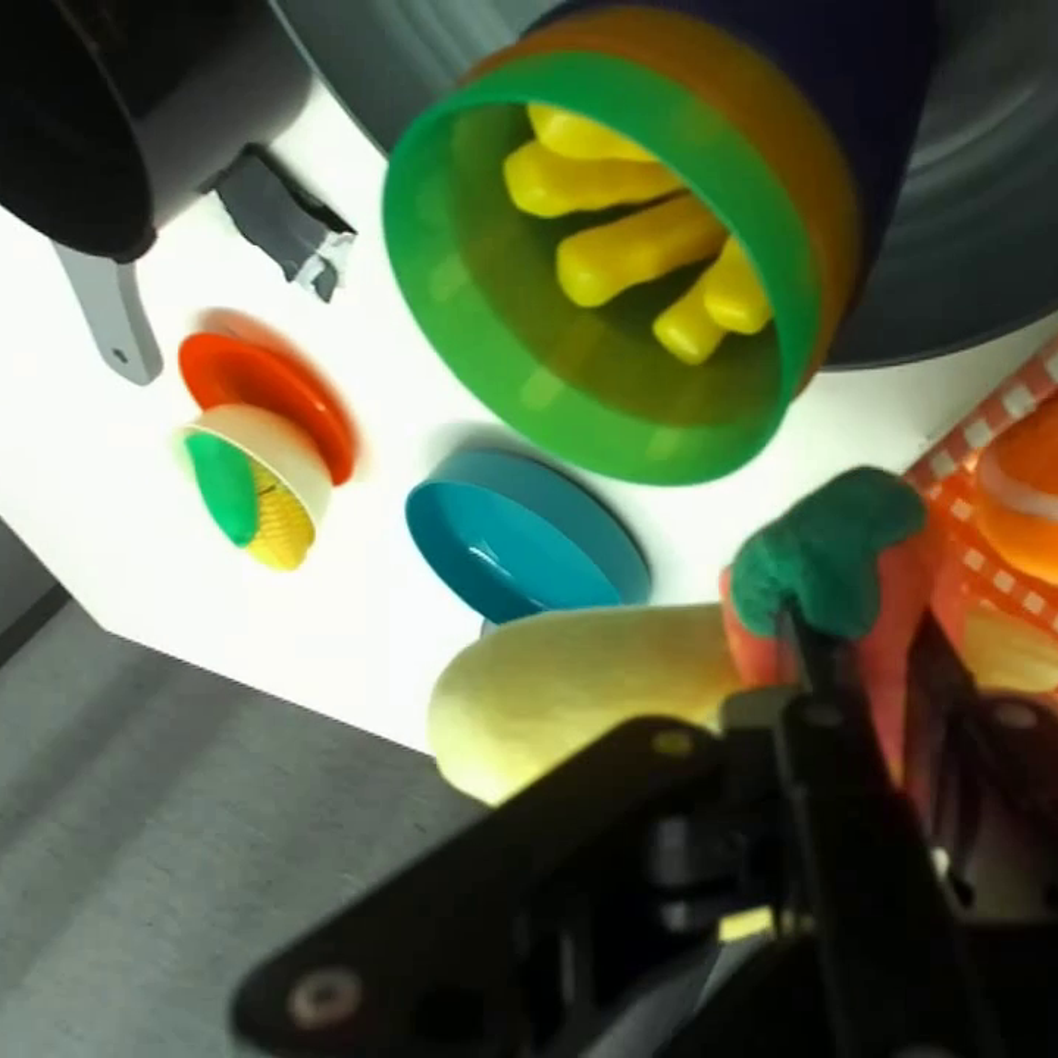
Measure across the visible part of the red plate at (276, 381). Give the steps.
Real span ≈ 9.4 cm
Edge pixels: (179, 345), (354, 442)
Span in the image = √((354 - 179)² + (442 - 345)²) = 200 px
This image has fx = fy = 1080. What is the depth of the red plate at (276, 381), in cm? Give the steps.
Depth = focal length × real span / span in the image = 1080 × 9.4 / 200 = 50.8 cm
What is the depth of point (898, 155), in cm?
18.5
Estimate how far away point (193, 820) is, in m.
1.412
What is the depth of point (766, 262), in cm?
15.1
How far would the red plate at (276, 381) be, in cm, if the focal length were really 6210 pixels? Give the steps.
Depth = focal length × real span / span in the image = 6210 × 9.4 / 200 = 291.9 cm
